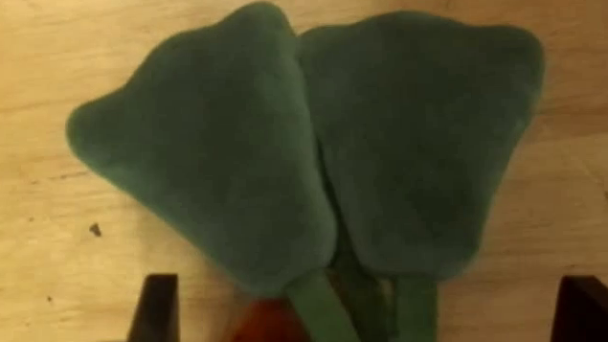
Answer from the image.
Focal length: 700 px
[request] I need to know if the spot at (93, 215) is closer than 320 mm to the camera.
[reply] Yep.
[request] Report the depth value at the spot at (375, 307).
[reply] Its depth is about 171 mm.
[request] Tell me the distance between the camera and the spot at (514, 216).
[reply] About 218 mm from the camera.
